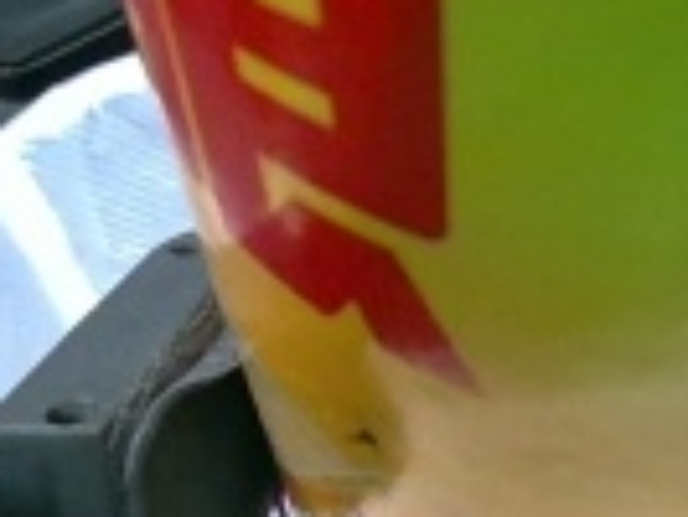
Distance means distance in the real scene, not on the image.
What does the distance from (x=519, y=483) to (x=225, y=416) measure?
0.098 feet

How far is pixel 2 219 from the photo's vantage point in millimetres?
313

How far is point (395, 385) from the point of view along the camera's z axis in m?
0.06

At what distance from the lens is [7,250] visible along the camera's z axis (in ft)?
1.04

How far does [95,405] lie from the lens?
0.08m

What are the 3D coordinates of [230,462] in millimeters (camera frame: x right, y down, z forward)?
(-8, 15, 84)

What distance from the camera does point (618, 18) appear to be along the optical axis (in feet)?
0.12

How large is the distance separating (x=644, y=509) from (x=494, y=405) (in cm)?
1.0

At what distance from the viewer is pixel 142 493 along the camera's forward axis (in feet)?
0.24

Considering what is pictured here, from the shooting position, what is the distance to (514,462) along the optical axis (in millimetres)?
57

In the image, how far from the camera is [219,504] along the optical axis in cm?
8.4

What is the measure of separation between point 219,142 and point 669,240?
22 mm

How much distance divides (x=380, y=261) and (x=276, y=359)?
0.053 feet

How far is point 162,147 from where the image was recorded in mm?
342

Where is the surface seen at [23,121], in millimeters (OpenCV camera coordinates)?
(-83, -37, 322)

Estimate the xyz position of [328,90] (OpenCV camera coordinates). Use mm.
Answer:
(0, -7, 46)
